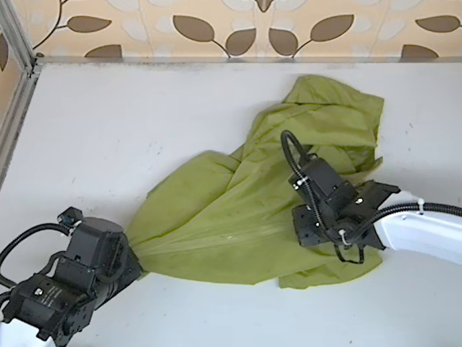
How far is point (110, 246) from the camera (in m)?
0.640
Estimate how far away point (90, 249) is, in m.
0.616
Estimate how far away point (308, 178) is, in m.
0.711
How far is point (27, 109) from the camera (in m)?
1.150
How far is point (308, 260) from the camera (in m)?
0.863
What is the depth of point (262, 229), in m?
0.903
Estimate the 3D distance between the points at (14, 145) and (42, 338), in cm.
64.8
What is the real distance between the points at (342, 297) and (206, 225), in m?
0.266
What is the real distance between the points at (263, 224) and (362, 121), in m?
0.309
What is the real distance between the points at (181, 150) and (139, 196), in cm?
13.7
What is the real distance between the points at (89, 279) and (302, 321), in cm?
41.9
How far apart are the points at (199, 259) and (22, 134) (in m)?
0.514
